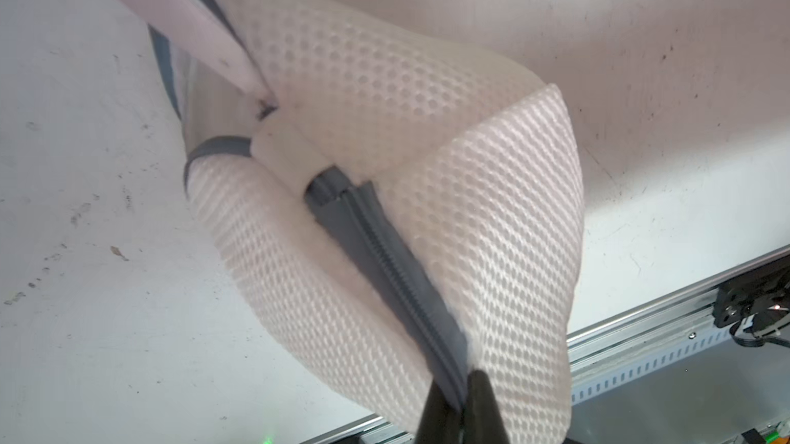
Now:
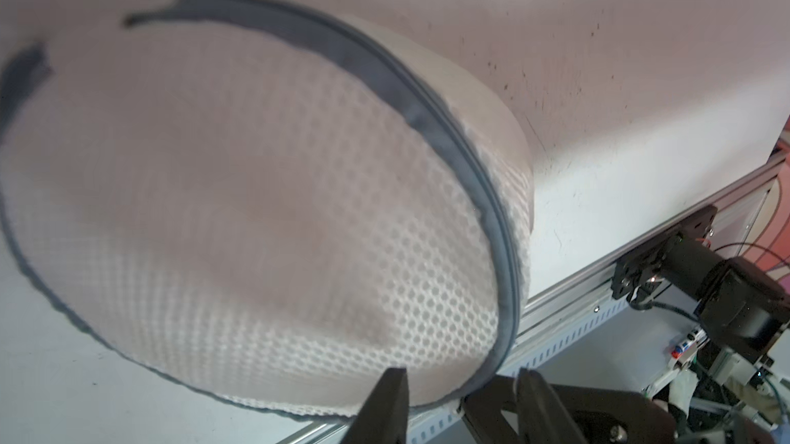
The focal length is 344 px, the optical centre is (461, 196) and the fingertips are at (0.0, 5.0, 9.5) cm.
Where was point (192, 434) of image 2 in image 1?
[308, 399]
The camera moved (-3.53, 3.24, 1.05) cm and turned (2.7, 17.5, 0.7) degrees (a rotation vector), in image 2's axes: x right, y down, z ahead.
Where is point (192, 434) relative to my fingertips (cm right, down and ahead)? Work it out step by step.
Match in image 1: (308, 399)
Lens distortion: small
With the camera's turn undone = (308, 399) rotated by (-2.7, -17.5, -0.7) degrees = (151, 474)
Parallax in x = 151 − 192 = -41 px
Pixels from centre = 151 − 461 = -310 px
Depth = (focal length × move right − pixels from centre × move ahead) ÷ parallax = (344 × (-3.53) − (-310) × 1.05) ÷ (-41) = (-1214.32 − (-325.5)) ÷ (-41) = -888.82 ÷ (-41) = 21.7 cm
Right of the camera ≈ -17.1 cm
Down from the camera ≈ 14.2 cm
From the fingertips = (right, down, depth) − fingertips = (-17.1, 14.2, 21.7) − (0.0, 5.0, 9.5) = (-17.1, 9.2, 12.2) cm
If I closed now, would that point be between the fingertips? no
